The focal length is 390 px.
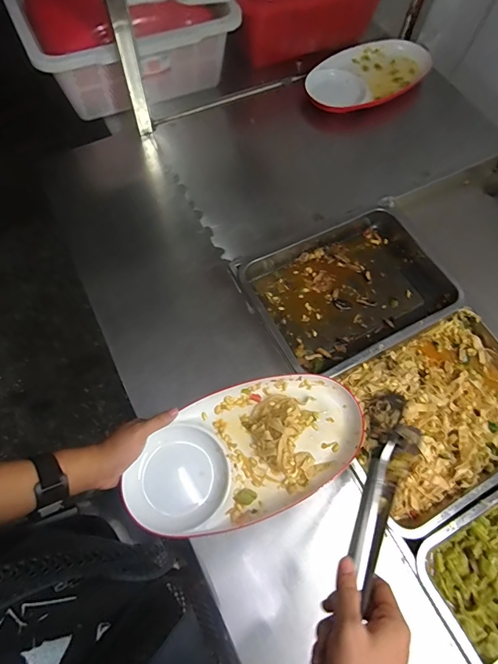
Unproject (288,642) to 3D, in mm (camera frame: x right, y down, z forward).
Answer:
(53, 424, 527)

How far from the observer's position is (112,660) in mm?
295

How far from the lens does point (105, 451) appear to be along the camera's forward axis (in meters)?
0.490

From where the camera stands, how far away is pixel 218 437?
1.831 feet

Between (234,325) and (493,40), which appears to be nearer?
(234,325)

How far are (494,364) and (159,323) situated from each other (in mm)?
603

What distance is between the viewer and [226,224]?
2.543ft

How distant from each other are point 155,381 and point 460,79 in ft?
5.010

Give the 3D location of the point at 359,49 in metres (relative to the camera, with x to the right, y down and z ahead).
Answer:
(0.285, -0.728, 0.995)

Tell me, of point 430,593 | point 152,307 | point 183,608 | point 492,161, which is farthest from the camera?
point 492,161

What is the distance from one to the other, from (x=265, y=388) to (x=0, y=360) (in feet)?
4.134

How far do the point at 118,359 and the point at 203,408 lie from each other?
167mm

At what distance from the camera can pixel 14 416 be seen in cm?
136.2

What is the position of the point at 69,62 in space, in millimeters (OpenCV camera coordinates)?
(-332, -500, 715)

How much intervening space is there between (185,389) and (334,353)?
0.884 feet

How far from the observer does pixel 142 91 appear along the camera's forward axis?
804 millimetres

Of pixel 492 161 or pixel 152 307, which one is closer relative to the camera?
pixel 152 307

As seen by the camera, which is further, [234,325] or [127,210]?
[127,210]

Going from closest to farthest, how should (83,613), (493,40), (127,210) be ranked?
(83,613)
(127,210)
(493,40)

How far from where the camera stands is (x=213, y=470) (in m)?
0.543

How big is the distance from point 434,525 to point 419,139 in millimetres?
778

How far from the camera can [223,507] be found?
52.1 centimetres

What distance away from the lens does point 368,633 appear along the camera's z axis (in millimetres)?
323
